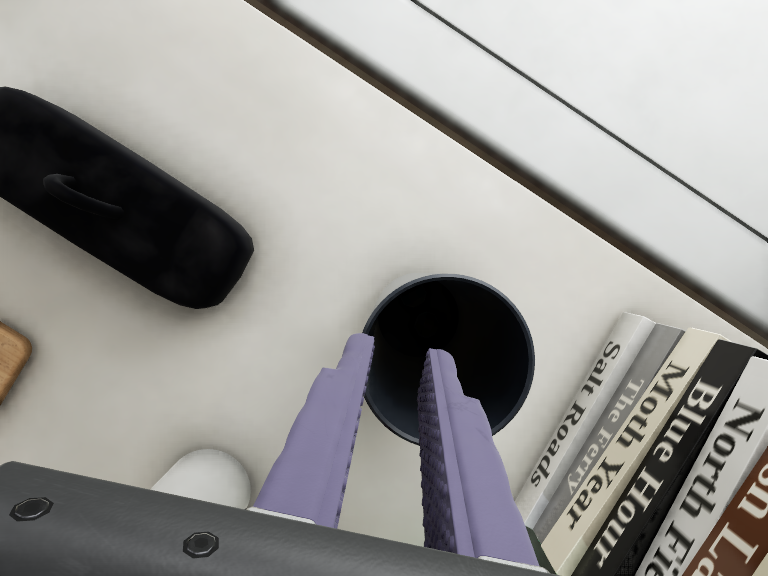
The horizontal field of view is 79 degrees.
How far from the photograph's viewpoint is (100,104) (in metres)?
0.374

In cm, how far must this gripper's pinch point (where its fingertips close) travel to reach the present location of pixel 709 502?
19.2

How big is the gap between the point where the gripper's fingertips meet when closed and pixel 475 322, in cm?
13.0

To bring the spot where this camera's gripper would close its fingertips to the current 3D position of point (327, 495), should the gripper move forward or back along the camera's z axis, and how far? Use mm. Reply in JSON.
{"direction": "back", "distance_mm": 109}

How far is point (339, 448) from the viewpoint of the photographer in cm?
11.4

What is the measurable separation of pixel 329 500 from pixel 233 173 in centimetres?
33.4

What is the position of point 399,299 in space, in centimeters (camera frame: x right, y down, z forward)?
(1.3, 0.9, 37.7)

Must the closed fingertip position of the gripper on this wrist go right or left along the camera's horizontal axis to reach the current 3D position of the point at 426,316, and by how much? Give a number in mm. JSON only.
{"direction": "right", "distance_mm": 28}

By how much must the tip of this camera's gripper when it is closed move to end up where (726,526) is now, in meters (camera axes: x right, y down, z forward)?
(0.167, 0.085, 0.028)

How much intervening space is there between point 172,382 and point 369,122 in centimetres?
27.1

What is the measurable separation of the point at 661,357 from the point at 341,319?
0.793 ft

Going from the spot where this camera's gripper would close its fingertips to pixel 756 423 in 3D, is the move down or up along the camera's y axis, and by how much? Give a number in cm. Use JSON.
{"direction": "down", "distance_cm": 3.6}

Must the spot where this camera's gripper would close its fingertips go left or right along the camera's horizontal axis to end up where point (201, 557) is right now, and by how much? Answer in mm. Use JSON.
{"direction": "left", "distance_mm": 30}

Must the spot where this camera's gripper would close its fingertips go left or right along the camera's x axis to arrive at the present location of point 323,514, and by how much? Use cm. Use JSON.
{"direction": "left", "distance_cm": 1.7}

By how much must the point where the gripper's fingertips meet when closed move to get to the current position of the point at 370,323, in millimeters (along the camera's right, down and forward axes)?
(-12, -18, 10)

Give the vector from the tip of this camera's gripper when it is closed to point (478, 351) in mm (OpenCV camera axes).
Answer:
(57, 7, 99)

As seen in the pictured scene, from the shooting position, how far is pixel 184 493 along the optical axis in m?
0.324

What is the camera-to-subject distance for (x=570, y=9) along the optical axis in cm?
42.8

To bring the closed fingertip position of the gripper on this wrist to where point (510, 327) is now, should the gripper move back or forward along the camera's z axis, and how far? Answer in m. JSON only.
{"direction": "forward", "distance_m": 0.032}

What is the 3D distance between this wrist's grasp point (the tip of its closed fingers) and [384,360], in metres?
0.112
